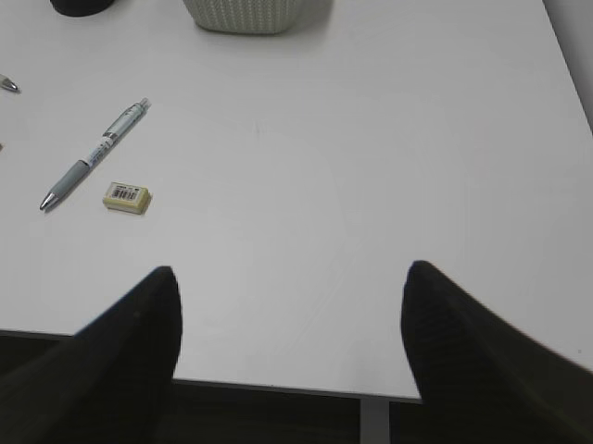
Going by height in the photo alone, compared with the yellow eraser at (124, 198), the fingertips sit lower.
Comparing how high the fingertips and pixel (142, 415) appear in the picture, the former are higher.
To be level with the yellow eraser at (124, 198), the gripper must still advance 10.1 in.
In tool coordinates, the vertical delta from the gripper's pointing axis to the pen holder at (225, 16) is 2.2 in up.
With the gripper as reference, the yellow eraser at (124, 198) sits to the left.
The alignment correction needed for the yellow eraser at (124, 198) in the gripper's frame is 5.4 in left and 3.2 in down.
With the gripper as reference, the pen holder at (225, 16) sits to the left.
